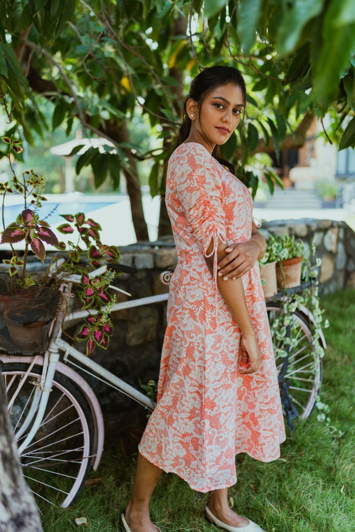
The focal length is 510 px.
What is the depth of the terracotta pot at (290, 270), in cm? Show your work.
Edge pixels: (289, 259), (289, 288)
Real span ≈ 14.1 cm
Span in the image = 288 − 259 = 29 px
Depth = focal length × real span ÷ span in the image = 510 × 14.1 ÷ 29 = 248.0 cm
